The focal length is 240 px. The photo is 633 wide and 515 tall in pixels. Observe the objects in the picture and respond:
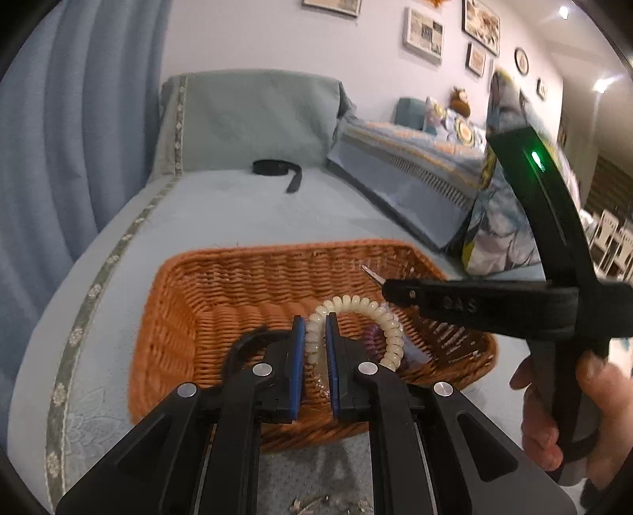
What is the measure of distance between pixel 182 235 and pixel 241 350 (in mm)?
301

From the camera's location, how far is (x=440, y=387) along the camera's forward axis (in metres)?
0.062

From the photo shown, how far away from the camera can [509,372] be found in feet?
0.690

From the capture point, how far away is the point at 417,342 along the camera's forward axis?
0.232 meters

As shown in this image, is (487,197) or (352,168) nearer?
(487,197)

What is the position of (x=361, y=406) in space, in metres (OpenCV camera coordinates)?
(0.014, 0.044, 0.064)

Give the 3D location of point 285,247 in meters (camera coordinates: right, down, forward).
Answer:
(-0.032, -0.015, 0.256)

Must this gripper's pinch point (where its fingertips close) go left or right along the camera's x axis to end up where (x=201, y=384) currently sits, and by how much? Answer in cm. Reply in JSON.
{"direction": "left", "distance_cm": 9.5}

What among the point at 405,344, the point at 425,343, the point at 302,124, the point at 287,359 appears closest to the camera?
the point at 287,359

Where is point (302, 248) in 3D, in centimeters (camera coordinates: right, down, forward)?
(-1.4, -1.4, 25.7)

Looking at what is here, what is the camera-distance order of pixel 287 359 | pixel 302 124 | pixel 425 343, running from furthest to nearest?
pixel 302 124 → pixel 425 343 → pixel 287 359

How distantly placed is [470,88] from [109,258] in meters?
2.028

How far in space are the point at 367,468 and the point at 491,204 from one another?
0.402 metres

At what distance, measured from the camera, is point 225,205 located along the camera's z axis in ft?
1.683

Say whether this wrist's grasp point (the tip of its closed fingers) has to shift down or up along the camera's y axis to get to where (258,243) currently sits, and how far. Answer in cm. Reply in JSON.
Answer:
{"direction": "up", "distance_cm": 6.4}

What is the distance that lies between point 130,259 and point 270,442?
0.358m

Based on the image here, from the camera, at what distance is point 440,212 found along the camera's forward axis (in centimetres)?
46.0

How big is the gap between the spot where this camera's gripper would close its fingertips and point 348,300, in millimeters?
24

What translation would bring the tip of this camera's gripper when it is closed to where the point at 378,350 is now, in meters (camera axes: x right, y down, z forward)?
(0.054, 0.042, 0.065)

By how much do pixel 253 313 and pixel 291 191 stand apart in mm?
467

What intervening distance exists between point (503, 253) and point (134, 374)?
1.611 ft

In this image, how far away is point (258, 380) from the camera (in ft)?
0.241

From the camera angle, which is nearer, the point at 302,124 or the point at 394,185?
the point at 394,185

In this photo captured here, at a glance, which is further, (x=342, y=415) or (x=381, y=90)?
(x=381, y=90)

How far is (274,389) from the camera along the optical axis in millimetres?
72

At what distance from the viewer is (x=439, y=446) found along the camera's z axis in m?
0.046

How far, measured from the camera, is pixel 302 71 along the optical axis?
0.900m
